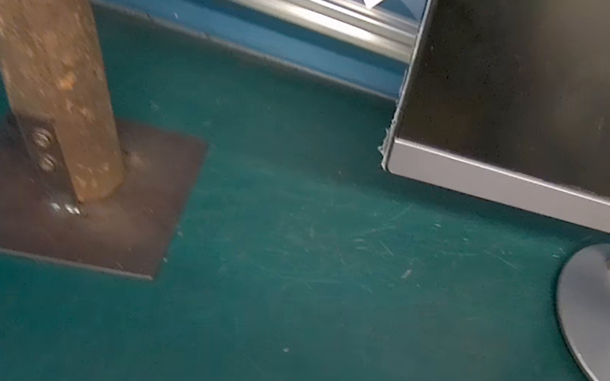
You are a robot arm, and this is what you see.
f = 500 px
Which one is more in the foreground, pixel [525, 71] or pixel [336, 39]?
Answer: pixel [525, 71]
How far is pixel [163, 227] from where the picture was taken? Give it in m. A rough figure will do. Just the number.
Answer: 0.42
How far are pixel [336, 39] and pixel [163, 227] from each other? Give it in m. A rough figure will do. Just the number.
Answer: 0.26
